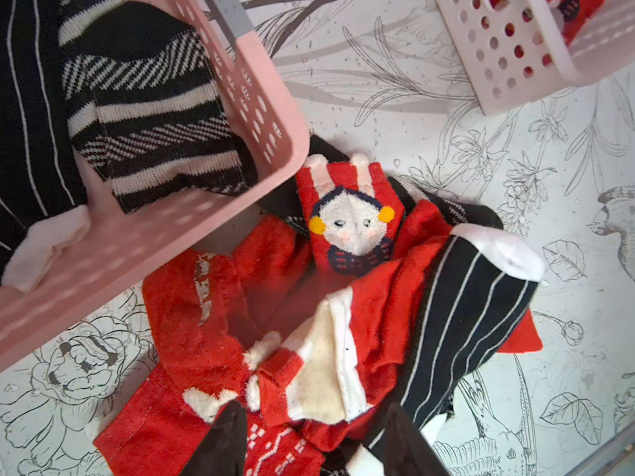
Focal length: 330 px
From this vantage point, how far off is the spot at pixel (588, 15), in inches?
about 10.9 inches
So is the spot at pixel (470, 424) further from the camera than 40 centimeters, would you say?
no
